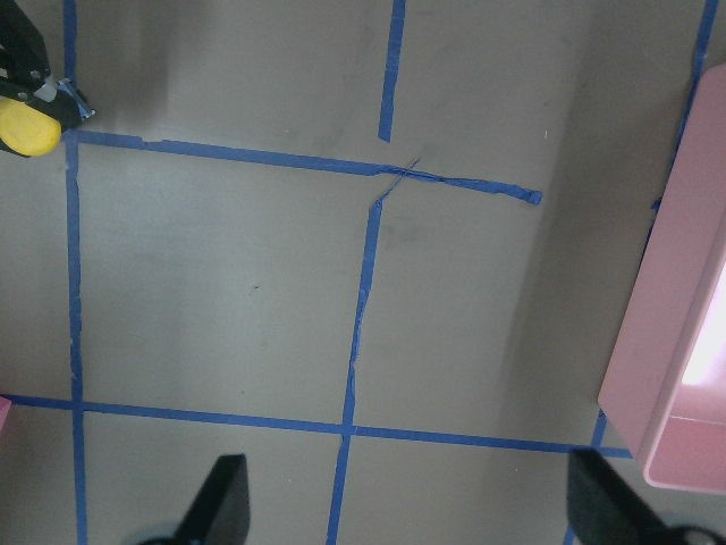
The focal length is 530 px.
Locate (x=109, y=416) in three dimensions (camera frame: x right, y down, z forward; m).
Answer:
(-0.229, 0.127, 0.472)

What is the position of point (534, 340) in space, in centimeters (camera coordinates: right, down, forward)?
(15.1, 5.8, 46.6)

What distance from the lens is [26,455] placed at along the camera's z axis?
47.9 centimetres

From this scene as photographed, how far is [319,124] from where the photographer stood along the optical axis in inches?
16.26

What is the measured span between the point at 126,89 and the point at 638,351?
0.454 metres

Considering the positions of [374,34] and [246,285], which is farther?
[246,285]

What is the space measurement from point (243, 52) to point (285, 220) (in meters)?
0.131

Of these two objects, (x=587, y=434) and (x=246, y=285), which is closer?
(x=246, y=285)

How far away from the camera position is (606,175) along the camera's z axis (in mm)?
430

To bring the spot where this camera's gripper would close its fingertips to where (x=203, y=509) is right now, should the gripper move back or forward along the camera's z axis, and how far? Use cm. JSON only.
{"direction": "back", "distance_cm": 4.4}

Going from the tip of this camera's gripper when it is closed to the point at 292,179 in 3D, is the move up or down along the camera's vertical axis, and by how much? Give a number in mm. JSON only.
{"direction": "up", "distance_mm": 134}

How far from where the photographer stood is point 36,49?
28.5 centimetres

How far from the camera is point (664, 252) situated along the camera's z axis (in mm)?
415

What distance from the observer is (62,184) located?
41.9 centimetres

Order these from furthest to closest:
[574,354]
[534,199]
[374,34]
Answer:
[574,354]
[534,199]
[374,34]

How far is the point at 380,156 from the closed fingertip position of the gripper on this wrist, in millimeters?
302

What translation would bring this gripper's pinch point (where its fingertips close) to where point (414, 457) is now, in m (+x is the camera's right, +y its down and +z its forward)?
(0.035, 0.113, 0.331)

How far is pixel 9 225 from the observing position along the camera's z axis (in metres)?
0.426

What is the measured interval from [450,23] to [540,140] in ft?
0.375

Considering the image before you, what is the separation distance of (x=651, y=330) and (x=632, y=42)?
22.4 cm

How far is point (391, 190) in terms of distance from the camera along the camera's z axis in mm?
428

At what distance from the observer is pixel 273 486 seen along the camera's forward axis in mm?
495

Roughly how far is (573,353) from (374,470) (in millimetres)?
211

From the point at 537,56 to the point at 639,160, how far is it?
120 millimetres

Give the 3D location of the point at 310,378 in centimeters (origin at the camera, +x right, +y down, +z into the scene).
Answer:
(-4.8, 9.2, 46.8)

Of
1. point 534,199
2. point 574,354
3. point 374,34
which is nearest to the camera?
point 374,34

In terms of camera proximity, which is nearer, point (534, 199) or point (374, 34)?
point (374, 34)
